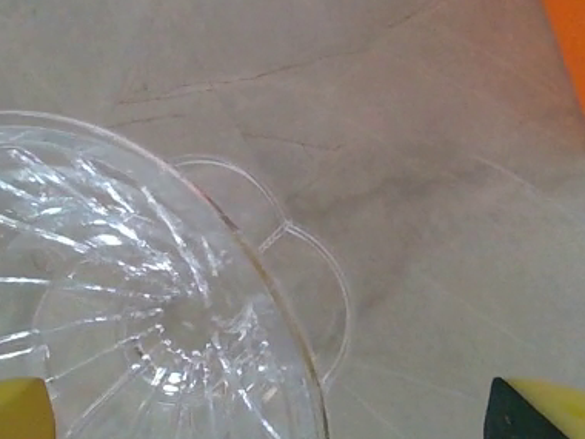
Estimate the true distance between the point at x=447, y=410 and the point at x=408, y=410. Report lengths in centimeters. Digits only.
1
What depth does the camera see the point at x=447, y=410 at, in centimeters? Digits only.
16
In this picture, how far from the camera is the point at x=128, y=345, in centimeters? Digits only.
17
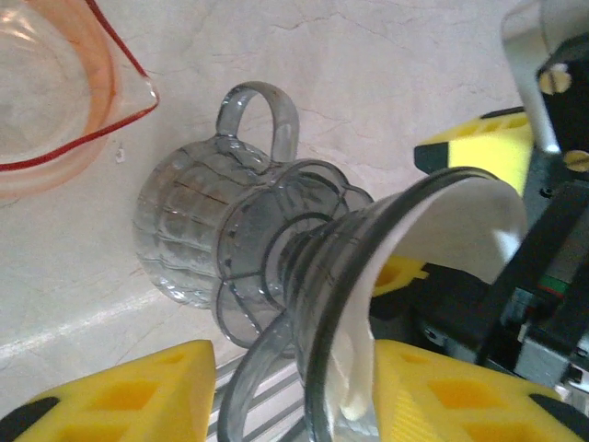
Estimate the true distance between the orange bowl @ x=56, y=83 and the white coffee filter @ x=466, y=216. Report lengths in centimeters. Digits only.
20
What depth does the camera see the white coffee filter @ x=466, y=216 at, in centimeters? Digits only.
12
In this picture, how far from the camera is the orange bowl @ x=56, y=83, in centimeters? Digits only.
18
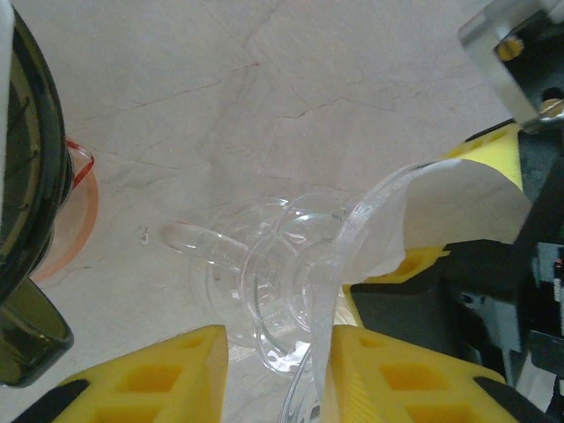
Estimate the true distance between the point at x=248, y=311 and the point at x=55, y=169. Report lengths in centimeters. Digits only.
21
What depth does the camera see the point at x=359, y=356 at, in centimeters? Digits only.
7
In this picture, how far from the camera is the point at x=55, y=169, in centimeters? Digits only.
8
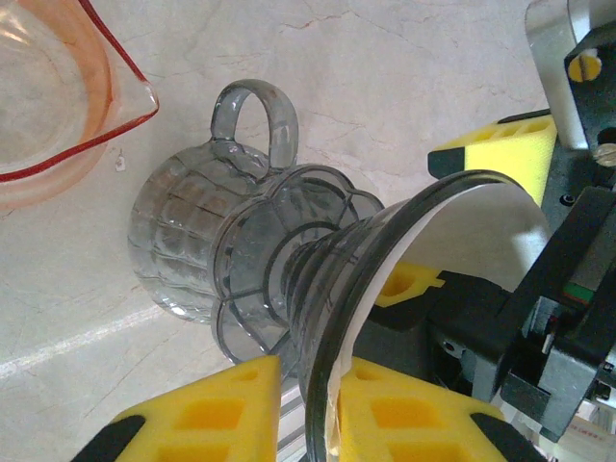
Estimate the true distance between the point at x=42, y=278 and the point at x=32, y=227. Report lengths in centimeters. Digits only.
3
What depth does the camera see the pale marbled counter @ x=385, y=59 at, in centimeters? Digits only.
32
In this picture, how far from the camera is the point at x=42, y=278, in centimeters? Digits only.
19
